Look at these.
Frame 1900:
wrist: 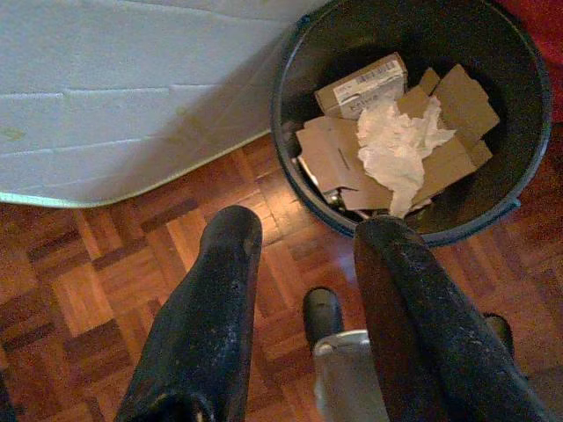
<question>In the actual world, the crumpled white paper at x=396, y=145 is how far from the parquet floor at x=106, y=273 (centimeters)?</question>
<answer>57.6 centimeters</answer>
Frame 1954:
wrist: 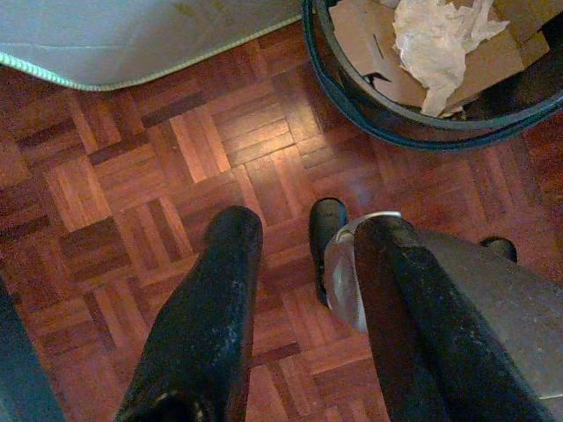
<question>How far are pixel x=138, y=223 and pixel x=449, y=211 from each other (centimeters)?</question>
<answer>55.8 centimeters</answer>
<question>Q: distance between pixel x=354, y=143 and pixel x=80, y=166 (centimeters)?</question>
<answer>49.9 centimeters</answer>
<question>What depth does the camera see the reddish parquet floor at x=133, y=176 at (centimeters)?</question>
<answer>63.9 centimeters</answer>
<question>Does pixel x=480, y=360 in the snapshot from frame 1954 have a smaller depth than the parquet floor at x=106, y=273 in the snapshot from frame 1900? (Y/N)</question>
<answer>Y</answer>
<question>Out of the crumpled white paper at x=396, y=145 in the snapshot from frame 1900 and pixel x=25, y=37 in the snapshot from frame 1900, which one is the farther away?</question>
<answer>The crumpled white paper at x=396, y=145 in the snapshot from frame 1900</answer>
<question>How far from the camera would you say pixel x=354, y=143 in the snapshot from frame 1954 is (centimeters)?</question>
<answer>60.8 centimeters</answer>
